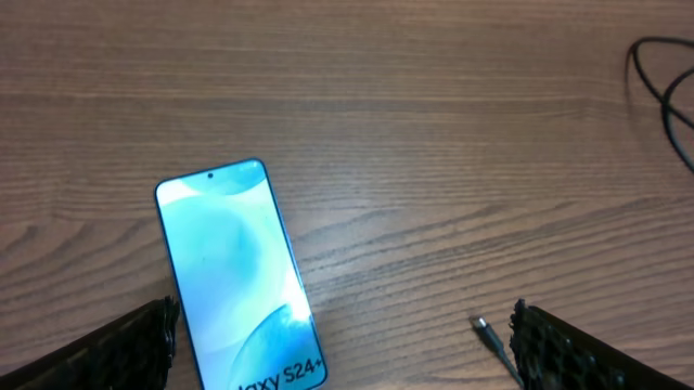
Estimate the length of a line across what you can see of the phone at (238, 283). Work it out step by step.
Real span ≈ 7.4 cm
Opposite edges: (181, 298), (297, 269)
Apparent span = sqrt((297 - 181)^2 + (298 - 269)^2) = 120 px
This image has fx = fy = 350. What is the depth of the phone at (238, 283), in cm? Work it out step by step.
Depth = focal length * real span / apparent span = 350 * 7.4 / 120 = 21.6 cm
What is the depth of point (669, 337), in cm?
29.5
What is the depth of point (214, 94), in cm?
26.5
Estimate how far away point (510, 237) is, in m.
0.286
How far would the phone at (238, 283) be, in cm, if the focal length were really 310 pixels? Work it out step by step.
Depth = focal length * real span / apparent span = 310 * 7.4 / 120 = 19.1 cm
